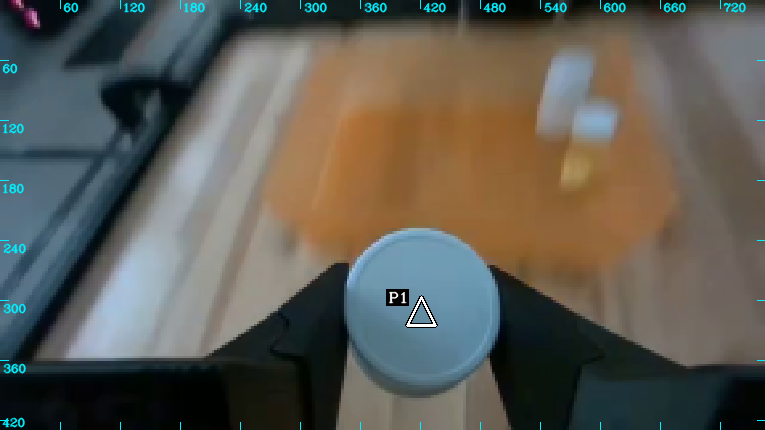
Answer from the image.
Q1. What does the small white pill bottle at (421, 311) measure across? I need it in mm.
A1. 36

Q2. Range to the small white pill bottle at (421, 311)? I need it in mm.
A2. 89

